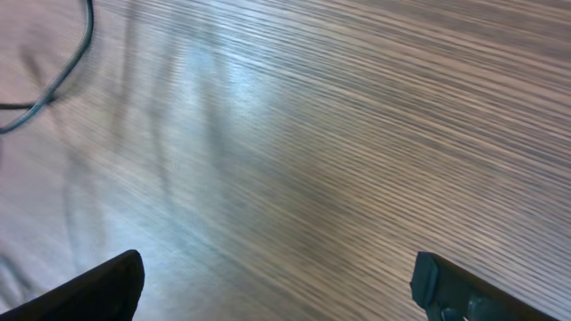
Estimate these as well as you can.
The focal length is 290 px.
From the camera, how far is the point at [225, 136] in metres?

0.166 meters

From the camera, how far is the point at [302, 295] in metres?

0.152 meters

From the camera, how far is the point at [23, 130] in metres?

0.217 meters

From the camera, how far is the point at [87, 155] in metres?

0.197 meters

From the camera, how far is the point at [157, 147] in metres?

0.180 meters

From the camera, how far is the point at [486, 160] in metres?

0.127 meters

